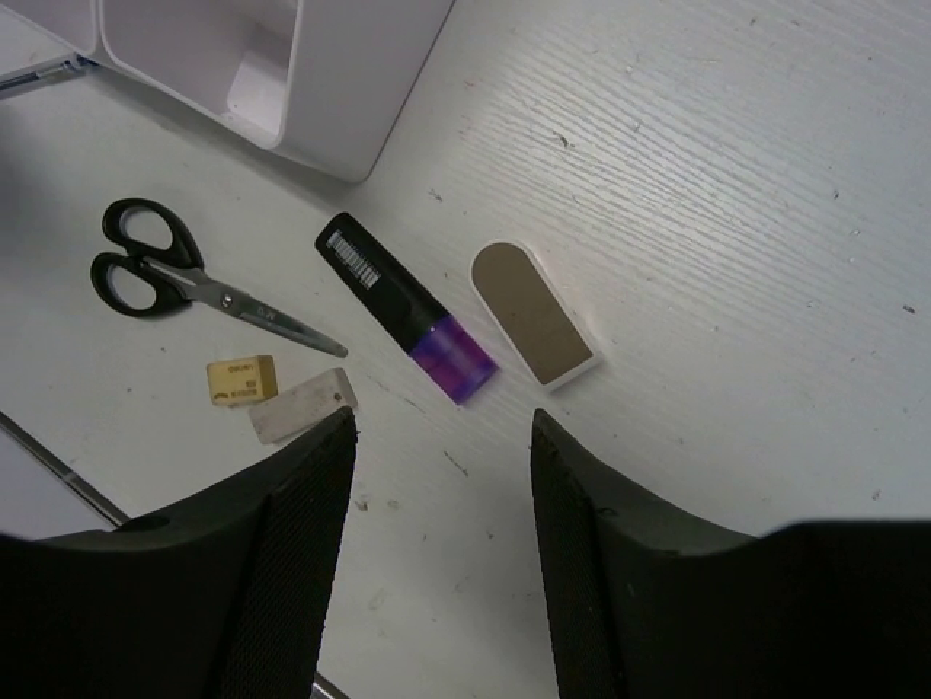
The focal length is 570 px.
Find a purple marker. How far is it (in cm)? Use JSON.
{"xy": [415, 319], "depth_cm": 25.7}
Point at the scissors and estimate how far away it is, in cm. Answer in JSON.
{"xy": [172, 270], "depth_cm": 30.5}
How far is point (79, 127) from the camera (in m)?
0.321
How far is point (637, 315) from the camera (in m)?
0.244
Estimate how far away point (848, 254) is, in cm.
22.0
